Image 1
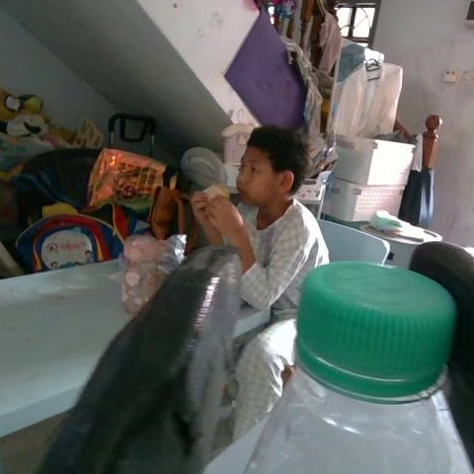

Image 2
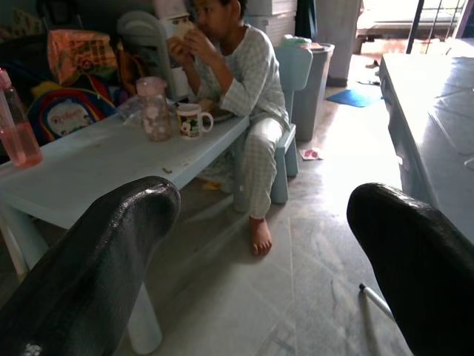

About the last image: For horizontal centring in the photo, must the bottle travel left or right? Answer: right
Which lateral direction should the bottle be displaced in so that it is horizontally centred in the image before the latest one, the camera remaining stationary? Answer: left
